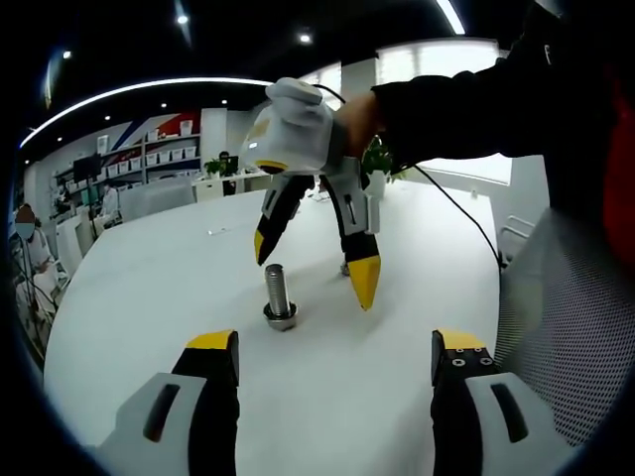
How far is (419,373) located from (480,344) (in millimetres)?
94

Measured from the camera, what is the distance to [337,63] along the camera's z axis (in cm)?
269.7

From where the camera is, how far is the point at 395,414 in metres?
0.112

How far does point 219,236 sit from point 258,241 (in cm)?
26.2

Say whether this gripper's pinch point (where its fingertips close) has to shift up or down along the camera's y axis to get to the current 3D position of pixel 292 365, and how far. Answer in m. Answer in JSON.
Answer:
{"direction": "down", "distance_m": 0.050}

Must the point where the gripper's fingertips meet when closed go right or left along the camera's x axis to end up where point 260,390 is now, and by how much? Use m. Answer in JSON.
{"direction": "left", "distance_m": 0.058}

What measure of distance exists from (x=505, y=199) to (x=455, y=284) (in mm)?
2157

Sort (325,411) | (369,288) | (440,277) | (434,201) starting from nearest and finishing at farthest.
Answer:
1. (325,411)
2. (369,288)
3. (440,277)
4. (434,201)

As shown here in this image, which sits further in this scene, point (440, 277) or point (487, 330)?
point (440, 277)

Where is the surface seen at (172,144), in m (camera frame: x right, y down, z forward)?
(-3.669, -2.301, 3.506)

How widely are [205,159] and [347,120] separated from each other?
5.504 metres

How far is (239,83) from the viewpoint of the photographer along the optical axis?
141.27 inches

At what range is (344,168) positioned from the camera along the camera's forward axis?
0.577 feet

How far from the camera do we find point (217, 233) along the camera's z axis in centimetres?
47.0

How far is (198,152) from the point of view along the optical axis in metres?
4.111

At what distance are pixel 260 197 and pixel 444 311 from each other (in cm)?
88.9

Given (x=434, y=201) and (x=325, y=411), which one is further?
(x=434, y=201)

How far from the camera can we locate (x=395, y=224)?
550mm

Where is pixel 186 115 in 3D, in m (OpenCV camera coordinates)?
(-3.448, -3.071, 3.506)

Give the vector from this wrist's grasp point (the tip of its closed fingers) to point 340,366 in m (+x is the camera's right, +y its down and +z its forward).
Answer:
(0.007, 0.050, 0.044)

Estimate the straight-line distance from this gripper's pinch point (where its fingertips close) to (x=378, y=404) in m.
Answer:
0.075

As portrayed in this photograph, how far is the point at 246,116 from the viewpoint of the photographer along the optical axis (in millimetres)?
4768

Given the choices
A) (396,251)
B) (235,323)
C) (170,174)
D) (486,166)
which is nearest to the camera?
(235,323)

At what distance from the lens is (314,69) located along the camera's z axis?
3110mm

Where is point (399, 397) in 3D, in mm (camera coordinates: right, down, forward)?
(56, 123, 126)

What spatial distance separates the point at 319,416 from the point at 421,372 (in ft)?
0.311
